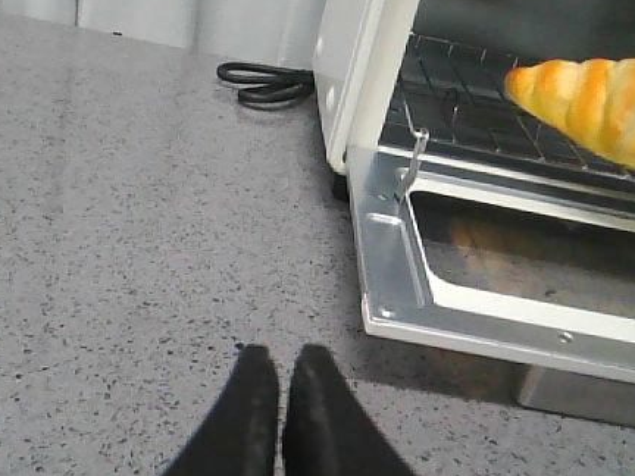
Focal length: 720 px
Query: I want to know how far point (25, 147) is from point (171, 322). (Unit: millimetres) No need to be exact. Digits only.
Result: 180
Query: I want to know how far point (606, 105) is from point (15, 228). (Unit: millimetres) No need to be exact. Digits only.
Result: 309
Query: I want to know how far point (202, 373) is from point (524, 33). (Unit: millimetres) No need to be exact. Digits only.
Result: 435
Query: Is point (171, 322) at less than 200 mm from the camera? Yes or no?
Result: no
Query: How far away from the viewer does point (25, 147) sit (millimetres)? No need to be exact. Digits only.
Result: 426
Query: Can you see whether point (202, 373) or point (606, 105) is farther from the camera?
Result: point (606, 105)
